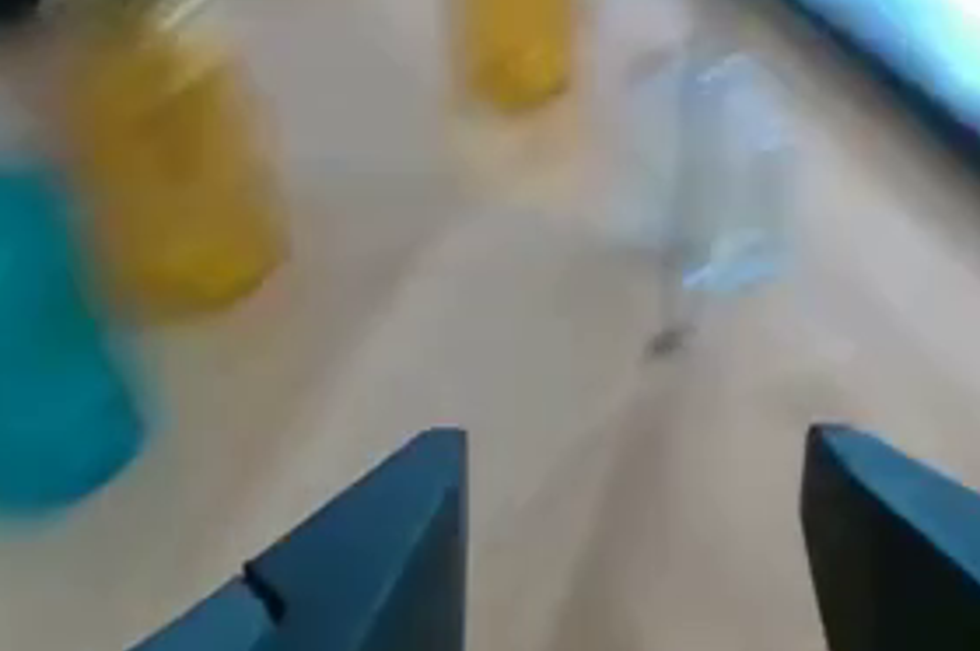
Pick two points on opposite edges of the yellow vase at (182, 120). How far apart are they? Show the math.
True span ≈ 5.8 cm
Endpoints: (68, 153), (253, 101)
Span in pixels = √((253 - 68)² + (153 - 101)²) = 192 px
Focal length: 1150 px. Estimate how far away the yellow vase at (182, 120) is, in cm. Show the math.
Depth = focal length · true span / span in pixels = 1150 · 5.8 / 192 = 34.7 cm
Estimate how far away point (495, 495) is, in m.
0.334
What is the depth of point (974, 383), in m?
0.424
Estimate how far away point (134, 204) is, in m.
0.349
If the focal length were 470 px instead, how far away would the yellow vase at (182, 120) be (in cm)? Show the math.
Depth = focal length · true span / span in pixels = 470 · 5.8 / 192 = 14.2 cm
